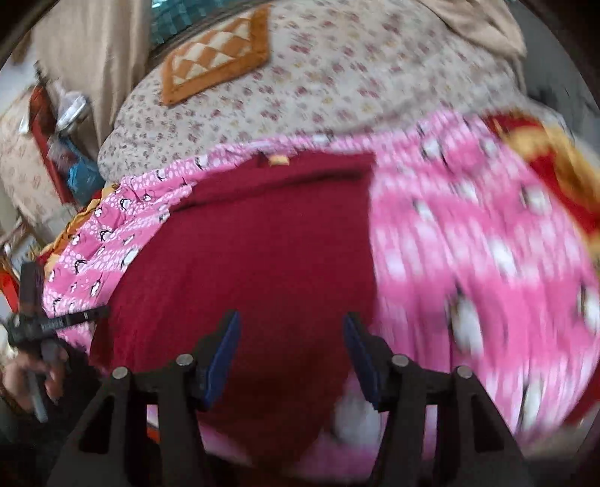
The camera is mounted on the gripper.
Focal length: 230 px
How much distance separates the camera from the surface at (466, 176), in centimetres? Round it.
25 centimeters
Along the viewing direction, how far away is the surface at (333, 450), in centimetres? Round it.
10 centimeters
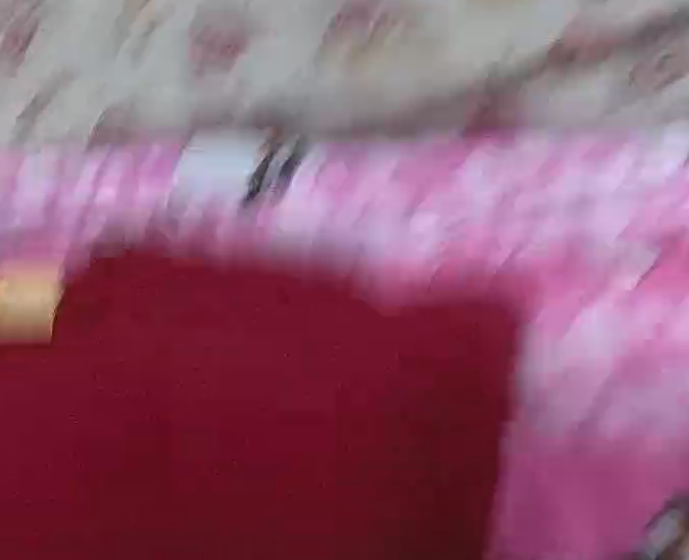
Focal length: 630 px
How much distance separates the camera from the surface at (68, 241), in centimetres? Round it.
26 centimeters
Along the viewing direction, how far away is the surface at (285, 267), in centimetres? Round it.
24 centimeters
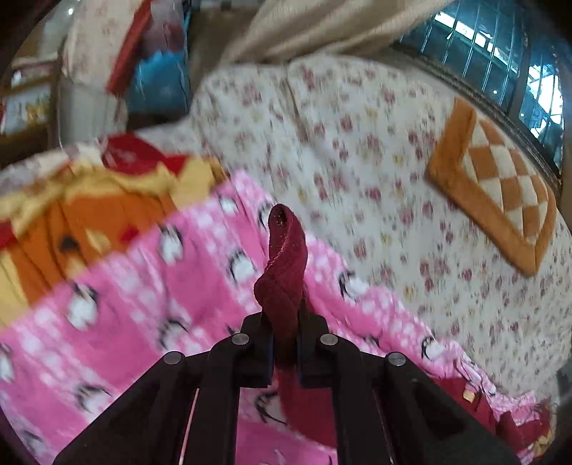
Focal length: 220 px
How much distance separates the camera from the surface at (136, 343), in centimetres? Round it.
17 centimeters
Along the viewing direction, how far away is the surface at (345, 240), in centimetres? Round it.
37 centimeters
